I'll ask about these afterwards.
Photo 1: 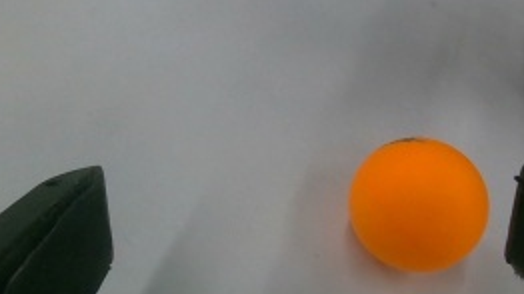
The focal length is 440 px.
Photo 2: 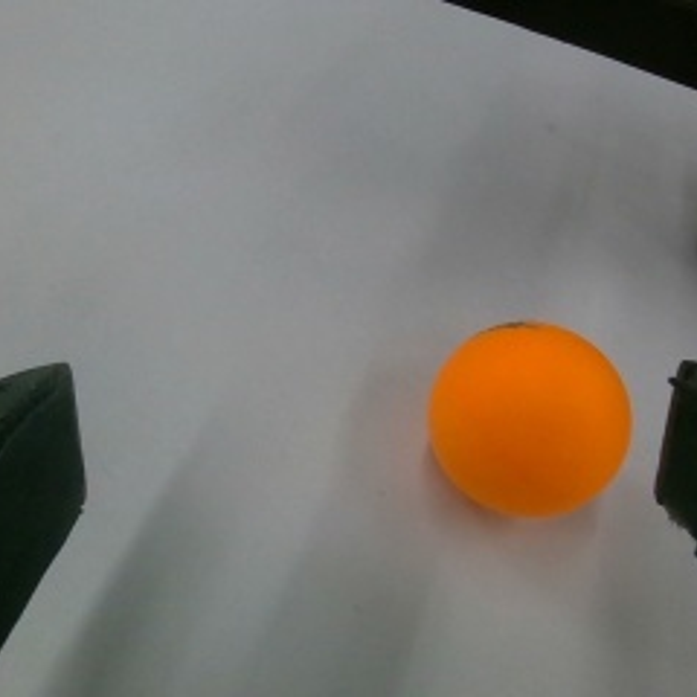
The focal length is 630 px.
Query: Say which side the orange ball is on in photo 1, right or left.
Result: right
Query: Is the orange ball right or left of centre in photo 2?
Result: right
